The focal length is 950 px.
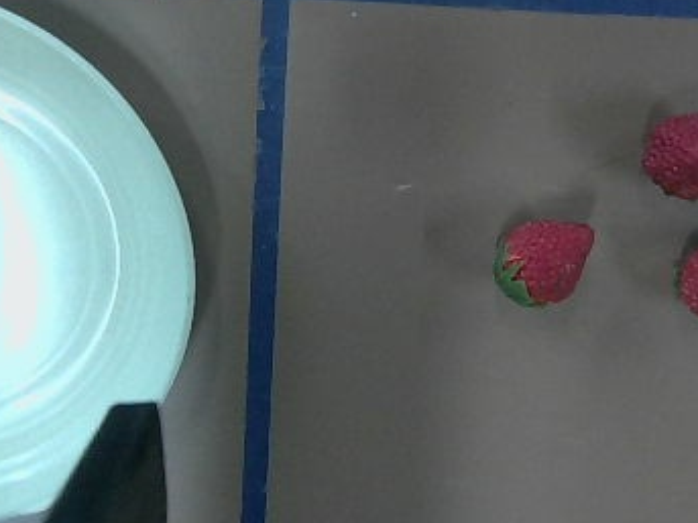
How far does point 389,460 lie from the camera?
400 mm

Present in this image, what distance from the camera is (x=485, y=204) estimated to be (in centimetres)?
36.8

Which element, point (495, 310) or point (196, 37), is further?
point (495, 310)

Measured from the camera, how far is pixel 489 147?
14.18 inches

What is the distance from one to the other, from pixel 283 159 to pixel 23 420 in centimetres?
14.0

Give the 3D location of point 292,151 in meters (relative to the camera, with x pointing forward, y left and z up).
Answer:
(0.354, 0.021, 0.041)

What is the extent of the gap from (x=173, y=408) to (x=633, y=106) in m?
0.215

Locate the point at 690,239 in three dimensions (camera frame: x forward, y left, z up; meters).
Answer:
(0.379, -0.137, 0.009)

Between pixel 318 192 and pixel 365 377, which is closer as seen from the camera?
pixel 318 192

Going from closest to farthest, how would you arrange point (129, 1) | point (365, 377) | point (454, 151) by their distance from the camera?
point (129, 1)
point (454, 151)
point (365, 377)

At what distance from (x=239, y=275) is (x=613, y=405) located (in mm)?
166

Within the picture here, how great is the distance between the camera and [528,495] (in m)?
0.411

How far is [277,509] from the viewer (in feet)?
1.320

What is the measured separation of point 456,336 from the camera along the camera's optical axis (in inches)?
15.14

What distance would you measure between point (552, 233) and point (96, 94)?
0.170 m

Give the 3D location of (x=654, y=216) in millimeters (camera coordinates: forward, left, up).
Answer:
(375, -121, 18)

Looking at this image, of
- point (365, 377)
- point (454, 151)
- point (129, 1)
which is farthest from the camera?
point (365, 377)

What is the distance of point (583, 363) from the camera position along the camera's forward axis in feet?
1.290

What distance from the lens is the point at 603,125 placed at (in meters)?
0.361

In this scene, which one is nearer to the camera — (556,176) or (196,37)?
(196,37)

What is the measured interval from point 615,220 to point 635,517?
136 mm

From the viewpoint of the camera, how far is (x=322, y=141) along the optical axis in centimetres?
35.4

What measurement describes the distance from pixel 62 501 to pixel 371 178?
252mm
